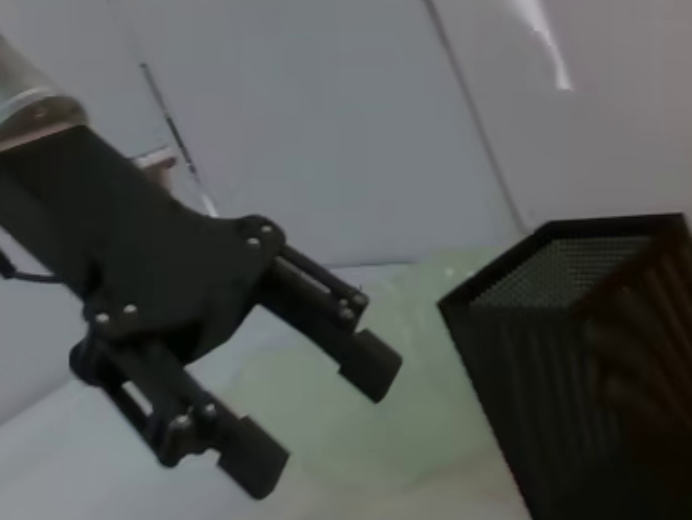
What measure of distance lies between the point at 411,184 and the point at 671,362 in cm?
47.8

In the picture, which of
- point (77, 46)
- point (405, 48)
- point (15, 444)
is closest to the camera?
point (405, 48)

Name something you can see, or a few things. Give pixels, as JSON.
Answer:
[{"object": "fruit plate", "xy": [404, 370]}]

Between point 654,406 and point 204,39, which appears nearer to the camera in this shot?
point 654,406

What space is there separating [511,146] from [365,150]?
0.156 m

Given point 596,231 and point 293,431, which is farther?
point 293,431

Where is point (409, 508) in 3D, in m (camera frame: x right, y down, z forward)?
(0.031, 0.120, 0.541)

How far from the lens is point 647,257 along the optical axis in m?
0.406

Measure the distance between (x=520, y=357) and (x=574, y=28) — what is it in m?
0.330

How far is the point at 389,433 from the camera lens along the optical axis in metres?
0.604

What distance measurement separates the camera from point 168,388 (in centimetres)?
35.6

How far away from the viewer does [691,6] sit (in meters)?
0.620

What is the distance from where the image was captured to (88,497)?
741 mm

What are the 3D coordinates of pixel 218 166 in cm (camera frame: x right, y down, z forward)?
(-12.6, -9.2, 107.8)

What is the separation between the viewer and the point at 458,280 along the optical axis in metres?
0.709

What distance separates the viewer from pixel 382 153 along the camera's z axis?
2.903 ft

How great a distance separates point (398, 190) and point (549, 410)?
0.485 metres

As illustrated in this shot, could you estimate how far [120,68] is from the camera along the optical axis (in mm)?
1072
